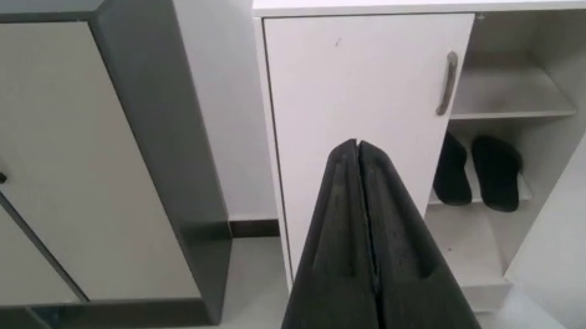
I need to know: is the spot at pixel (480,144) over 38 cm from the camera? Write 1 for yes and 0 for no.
1

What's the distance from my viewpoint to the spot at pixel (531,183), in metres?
0.709 m

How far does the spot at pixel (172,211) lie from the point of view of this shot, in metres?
0.669 m

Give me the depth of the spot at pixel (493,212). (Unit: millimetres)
879 mm

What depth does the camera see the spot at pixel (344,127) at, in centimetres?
53.9 cm

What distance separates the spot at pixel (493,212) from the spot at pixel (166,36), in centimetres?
75.9 cm

